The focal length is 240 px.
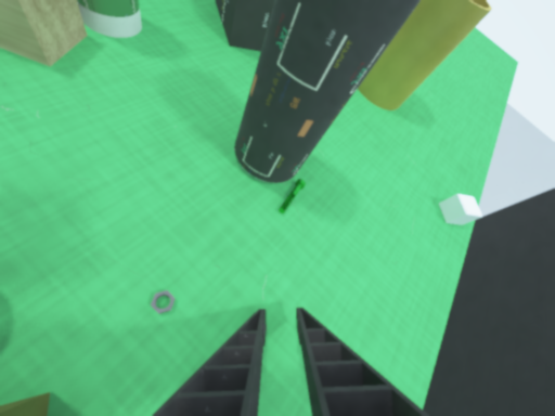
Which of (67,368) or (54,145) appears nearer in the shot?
(67,368)

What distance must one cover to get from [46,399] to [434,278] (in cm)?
23.7

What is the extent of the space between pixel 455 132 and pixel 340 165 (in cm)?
21.7

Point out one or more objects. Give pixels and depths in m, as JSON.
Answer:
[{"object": "block", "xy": [460, 209], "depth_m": 0.218}, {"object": "bolt", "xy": [292, 195], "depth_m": 0.175}, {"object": "can", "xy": [310, 77], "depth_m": 0.105}, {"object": "nut", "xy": [159, 295], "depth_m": 0.121}, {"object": "mug", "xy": [421, 49], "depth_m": 0.228}]

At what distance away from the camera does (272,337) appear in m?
0.134

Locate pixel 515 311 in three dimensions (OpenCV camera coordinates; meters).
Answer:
(0.525, 0.228, 0.536)

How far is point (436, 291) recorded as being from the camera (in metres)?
0.188

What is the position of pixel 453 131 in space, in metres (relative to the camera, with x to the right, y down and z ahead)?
(0.232, -0.101, 0.321)

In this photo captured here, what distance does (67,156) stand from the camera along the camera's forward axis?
5.53 inches

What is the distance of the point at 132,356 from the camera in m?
0.111

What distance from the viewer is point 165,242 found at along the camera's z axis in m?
0.138

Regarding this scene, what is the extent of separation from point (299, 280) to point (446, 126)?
1.007 feet

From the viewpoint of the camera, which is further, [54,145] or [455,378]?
[455,378]

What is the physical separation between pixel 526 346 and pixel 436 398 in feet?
0.682

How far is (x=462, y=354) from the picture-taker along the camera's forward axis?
557mm

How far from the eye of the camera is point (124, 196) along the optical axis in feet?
0.463

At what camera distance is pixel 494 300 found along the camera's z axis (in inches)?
23.46

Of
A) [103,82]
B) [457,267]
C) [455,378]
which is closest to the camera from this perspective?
[103,82]
